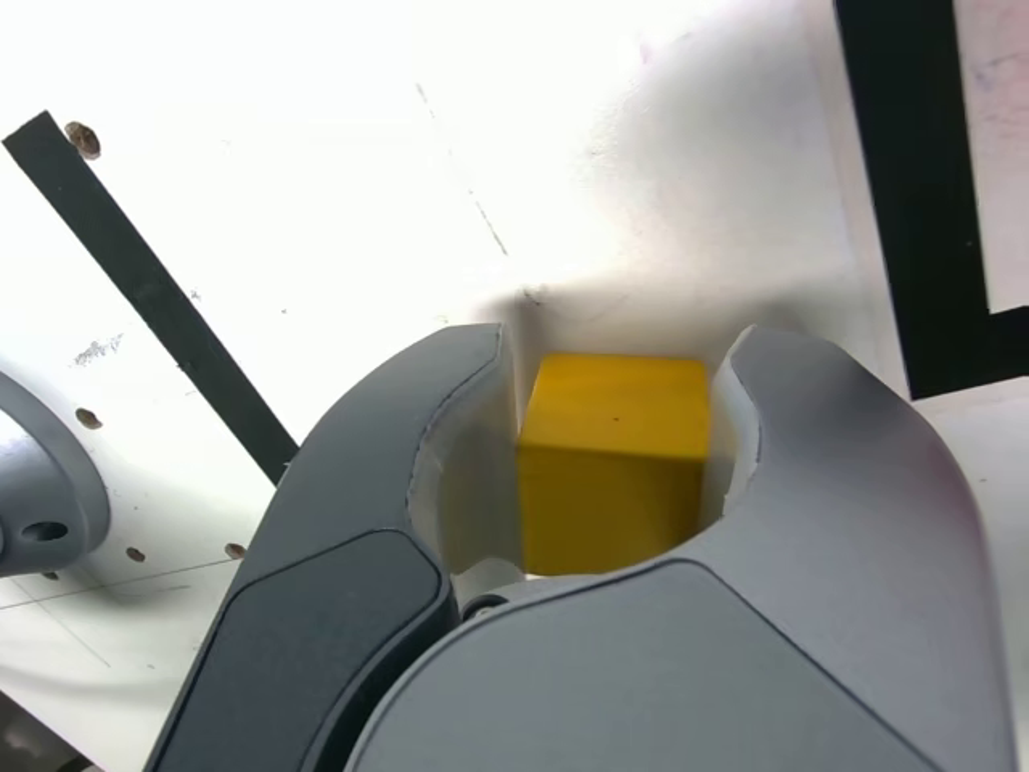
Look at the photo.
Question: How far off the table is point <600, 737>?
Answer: around 11.4 cm

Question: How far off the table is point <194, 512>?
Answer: around 0.0 cm

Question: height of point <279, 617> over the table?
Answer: around 10.5 cm

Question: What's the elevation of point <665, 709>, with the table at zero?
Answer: around 11.1 cm

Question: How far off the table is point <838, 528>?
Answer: around 8.9 cm

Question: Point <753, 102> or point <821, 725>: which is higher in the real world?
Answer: point <821, 725>

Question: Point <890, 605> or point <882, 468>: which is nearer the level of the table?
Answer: point <882, 468>

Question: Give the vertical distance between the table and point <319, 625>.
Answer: around 10.5 cm

